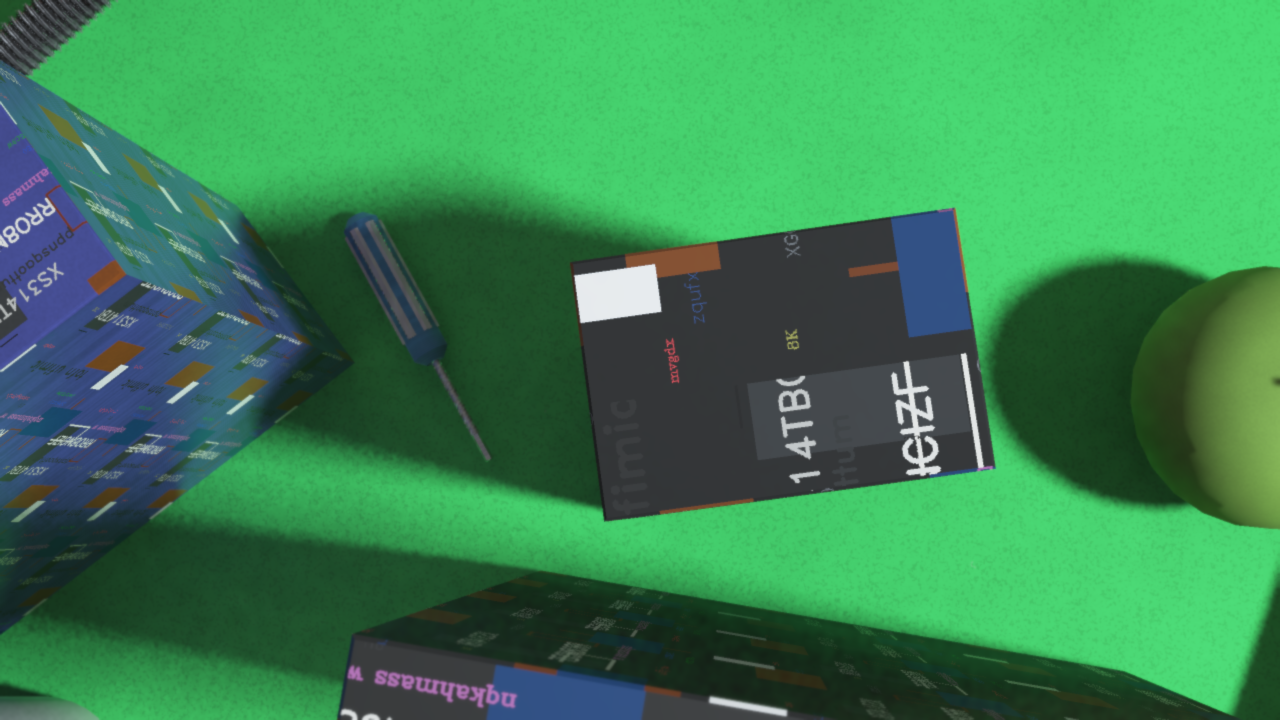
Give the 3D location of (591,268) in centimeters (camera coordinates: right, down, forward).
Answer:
(-1.2, -2.2, 40.1)

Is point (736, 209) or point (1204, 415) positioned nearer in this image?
point (1204, 415)

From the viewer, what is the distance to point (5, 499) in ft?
1.42

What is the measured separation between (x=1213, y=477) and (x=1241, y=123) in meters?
0.14

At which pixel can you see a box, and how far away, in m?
(781,365), 0.397 m

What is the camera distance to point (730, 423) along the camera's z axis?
39.6cm

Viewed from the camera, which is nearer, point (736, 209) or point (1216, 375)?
point (1216, 375)

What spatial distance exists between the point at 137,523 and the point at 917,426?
292mm

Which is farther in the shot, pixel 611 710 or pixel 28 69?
pixel 28 69

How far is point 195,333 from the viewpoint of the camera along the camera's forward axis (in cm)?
41.9

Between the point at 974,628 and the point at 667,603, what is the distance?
11.8cm

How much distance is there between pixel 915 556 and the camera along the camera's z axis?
0.55m

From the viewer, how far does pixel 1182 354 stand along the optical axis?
0.49 m

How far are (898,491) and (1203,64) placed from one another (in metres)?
0.18

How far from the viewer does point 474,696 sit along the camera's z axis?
275mm

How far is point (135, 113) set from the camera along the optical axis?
580 millimetres

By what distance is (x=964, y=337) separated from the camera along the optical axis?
39.5 cm

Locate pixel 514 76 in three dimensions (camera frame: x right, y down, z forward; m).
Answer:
(-0.044, -0.099, 0.574)
